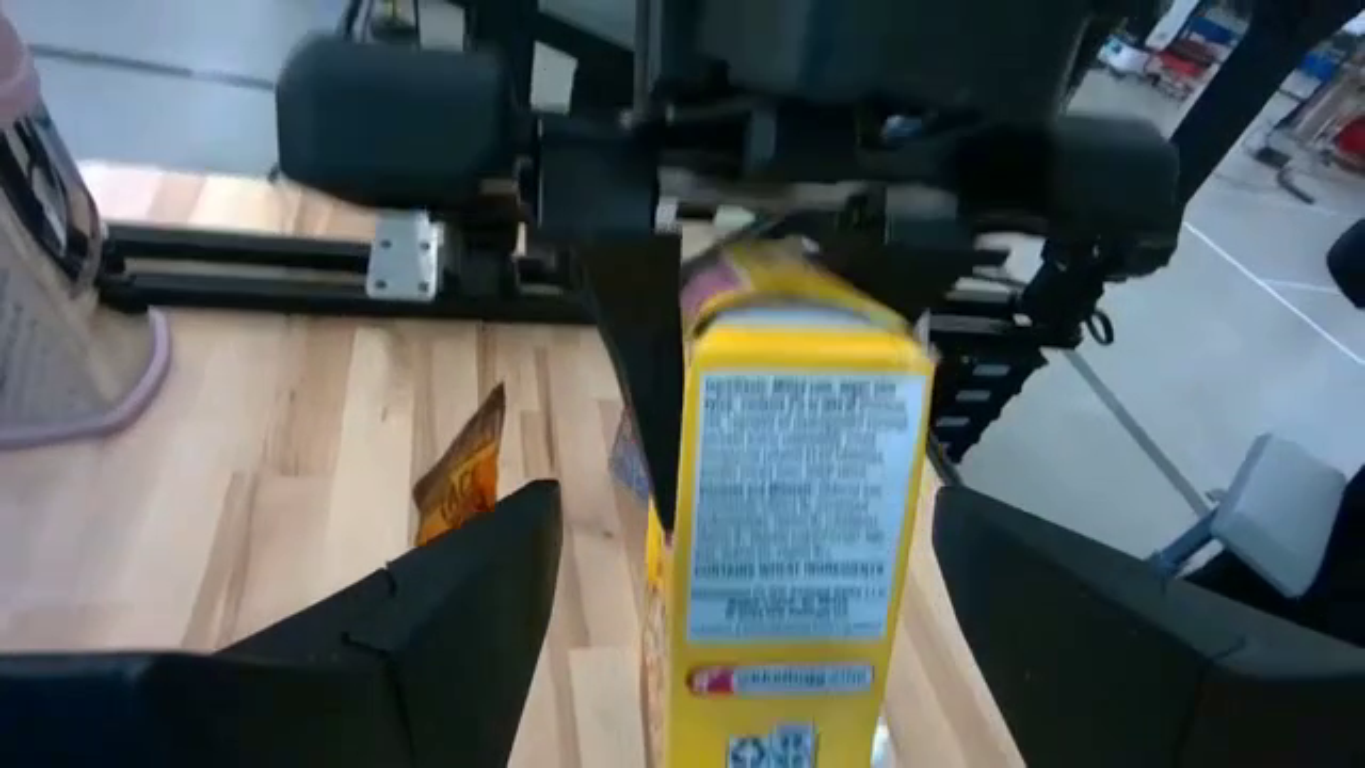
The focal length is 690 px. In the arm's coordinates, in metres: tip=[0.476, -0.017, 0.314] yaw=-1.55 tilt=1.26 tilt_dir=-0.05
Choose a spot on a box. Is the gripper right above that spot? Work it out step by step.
Box: at (775, 566)
Spot straight below the gripper: (735, 552)
Gap right in the picture ≈ 0.008 m
Gap up in the picture ≈ 0.000 m
Picture right, in the arm's axes = (cos(yaw), sin(yaw)) = (cos(-1.55), sin(-1.55)) = (0.021, -1.000)
Picture up, in the arm's axes = (-sin(yaw), cos(yaw)) = (1.000, 0.021)
Move = gap right × picture right + gap up × picture up = 0.008 × (0.021, -1.000) + 0.000 × (1.000, 0.021) = (0.000, -0.008) m
Target = tip + move = (0.476, -0.017) + (0.000, -0.008) = (0.476, -0.025) m
Length of the move = √(0.000² + (-0.008)²) = 0.008 m
Lined up (within 0.02 m)? 0.008 < 0.02, so yes
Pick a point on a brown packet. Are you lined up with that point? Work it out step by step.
Brown packet: at (457, 487)
Spot straight below the gripper: (735, 552)
Gap right in the picture ≈ -0.088 m
Gap up in the picture ≈ 0.170 m
Picture right, in the arm's axes = (cos(yaw), sin(yaw)) = (cos(-1.55), sin(-1.55)) = (0.021, -1.000)
Picture up, in the arm's axes = (-sin(yaw), cos(yaw)) = (1.000, 0.021)
Move = gap right × picture right + gap up × picture up = -0.088 × (0.021, -1.000) + 0.170 × (1.000, 0.021) = (0.168, 0.092) m
Target = tip + move = (0.476, -0.017) + (0.168, 0.092) = (0.644, 0.075) m
Length of the move = √(0.168² + 0.092²) = 0.192 m
Lined up (within 0.02 m)? 0.192 ≥ 0.02, so no
